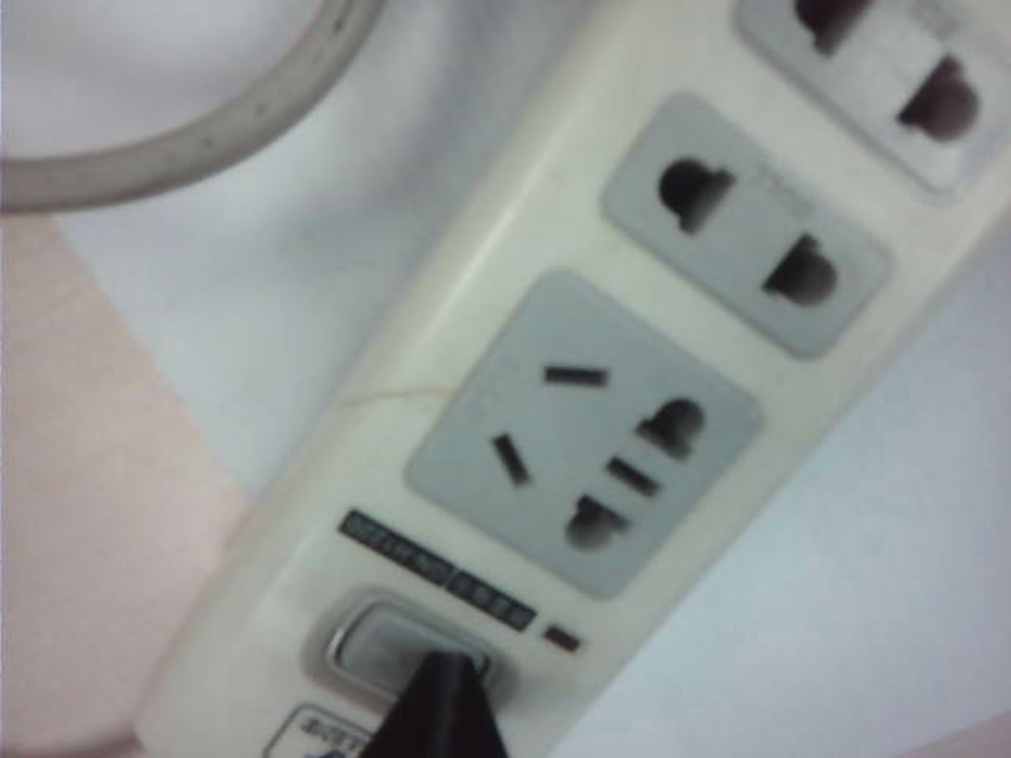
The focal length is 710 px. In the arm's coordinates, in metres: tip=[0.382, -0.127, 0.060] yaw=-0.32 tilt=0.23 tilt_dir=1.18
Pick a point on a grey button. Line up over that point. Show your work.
Grey button: pixel (381, 648)
Spot straight below the gripper: (451, 648)
Offset right in the picture ~ -0.009 m
Offset up in the picture ~ 0.000 m
Picture right, in the arm's axes = (cos(yaw), sin(yaw)) = (cos(-0.32), sin(-0.32)) = (0.949, -0.315)
Picture up, in the arm's axes = (-sin(yaw), cos(yaw)) = (0.315, 0.949)
Move = offset right * picture right + offset up * picture up = -0.009 * (0.949, -0.315) + 0.000 * (0.315, 0.949) = (-0.009, 0.003) m
Goal = tip + move = (0.382, -0.127) + (-0.009, 0.003) = (0.373, -0.124) m
Distance to move = sqrt((-0.009)**2 + 0.003**2) = 0.009 m
Lined up to begin with (within 0.02 m)? 0.009 < 0.02, so yes
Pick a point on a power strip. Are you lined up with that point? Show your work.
Power strip: pixel (743, 190)
Spot straight below the gripper: (451, 648)
Offset right in the picture ~ 0.033 m
Offset up in the picture ~ 0.063 m
Picture right, in the arm's axes = (cos(yaw), sin(yaw)) = (cos(-0.32), sin(-0.32)) = (0.949, -0.315)
Picture up, in the arm's axes = (-sin(yaw), cos(yaw)) = (0.315, 0.949)
Move = offset right * picture right + offset up * picture up = 0.033 * (0.949, -0.315) + 0.063 * (0.315, 0.949) = (0.051, 0.049) m
Goal = tip + move = (0.382, -0.127) + (0.051, 0.049) = (0.433, -0.078) m
Distance to move = sqrt(0.051**2 + 0.049**2) = 0.071 m
Lined up (within 0.02 m)? 0.071 >= 0.02, so no
